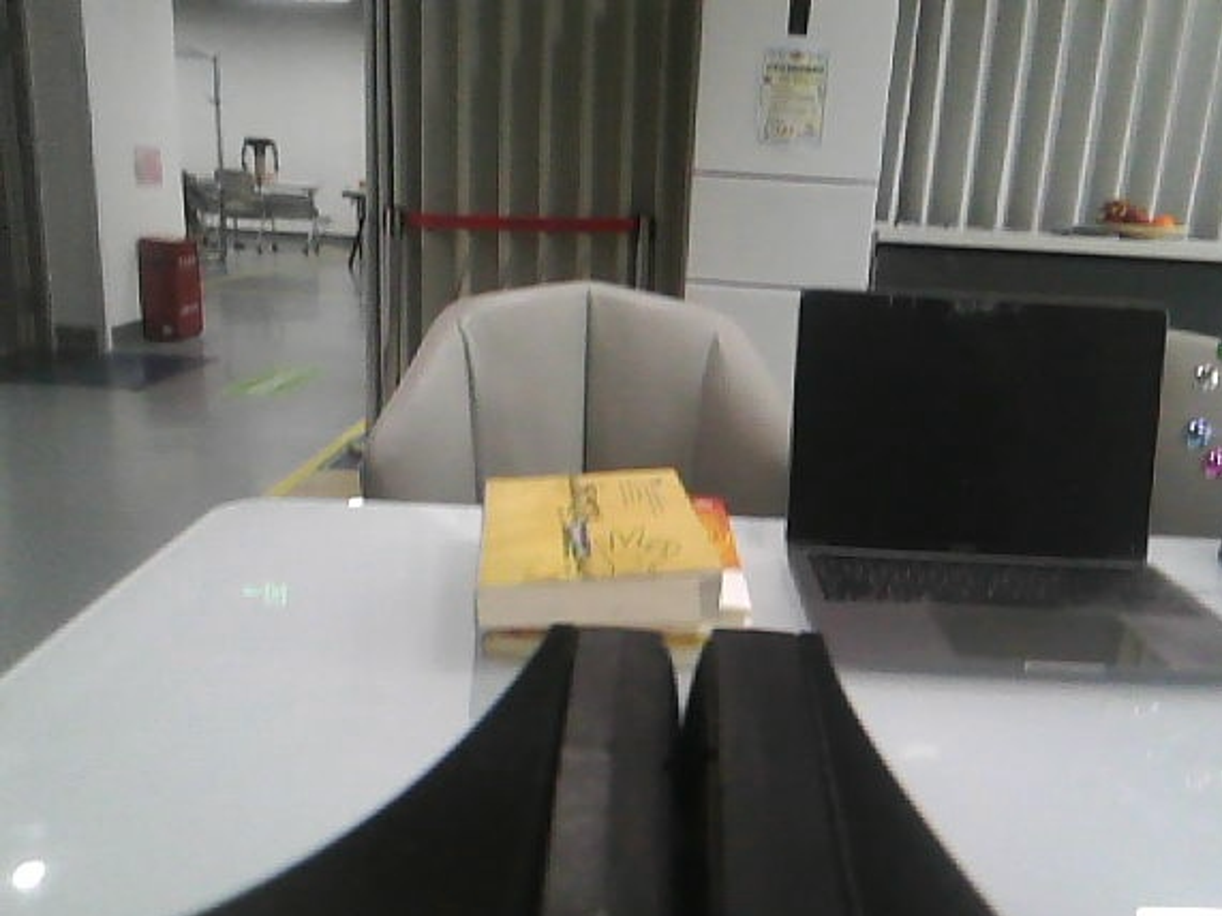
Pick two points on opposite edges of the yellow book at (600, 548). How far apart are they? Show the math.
Physical size ≈ 14.3 cm
Edge pixels: (481, 550), (715, 548)
Apparent size = √((715 − 481)² + (550 − 548)²) = 234 px
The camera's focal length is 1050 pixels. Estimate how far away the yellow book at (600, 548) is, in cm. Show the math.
Distance = focal length × physical size ÷ apparent size = 1050 × 14.3 ÷ 234 = 64.2 cm
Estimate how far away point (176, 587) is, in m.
0.716
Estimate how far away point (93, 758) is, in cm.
51.4
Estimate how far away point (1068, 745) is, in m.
0.576
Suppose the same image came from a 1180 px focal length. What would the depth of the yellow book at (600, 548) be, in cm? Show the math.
Distance = focal length × physical size ÷ apparent size = 1180 × 14.3 ÷ 234 = 72.1 cm
